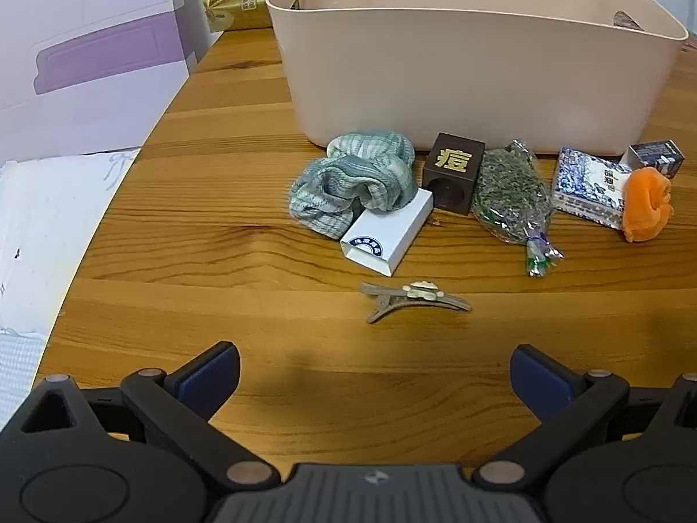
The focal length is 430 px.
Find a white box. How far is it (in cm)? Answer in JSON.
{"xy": [377, 241], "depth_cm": 24.5}
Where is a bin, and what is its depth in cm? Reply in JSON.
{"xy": [492, 46], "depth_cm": 22.5}
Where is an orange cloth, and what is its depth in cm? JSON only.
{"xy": [650, 210], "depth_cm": 23.3}
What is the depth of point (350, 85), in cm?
25.8
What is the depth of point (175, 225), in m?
0.28
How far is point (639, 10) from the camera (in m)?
0.28
